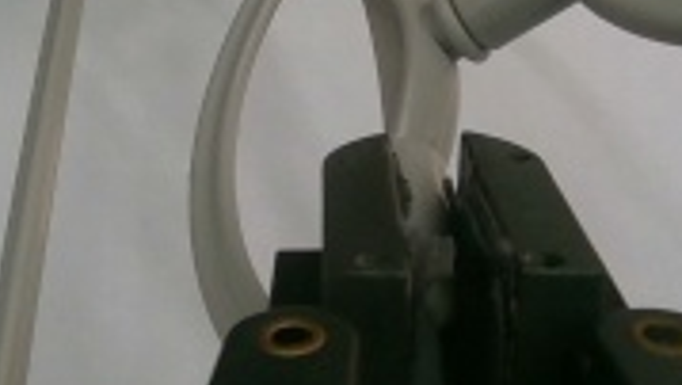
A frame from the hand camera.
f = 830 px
Could you estimate how much farther the spot at [379, 123] is from the camera than the spot at [493, 280]?
A) 139 mm
B) 214 mm
-> B
Is the spot at [501, 234] nearer the camera than the spot at [59, 101], or is it the reverse?
A) the spot at [59, 101]
B) the spot at [501, 234]
-> B
How much is the distance from the spot at [603, 371] to the spot at [310, 150]?
A) 140 mm
B) 354 mm
C) 88 mm
D) 223 mm
-> D
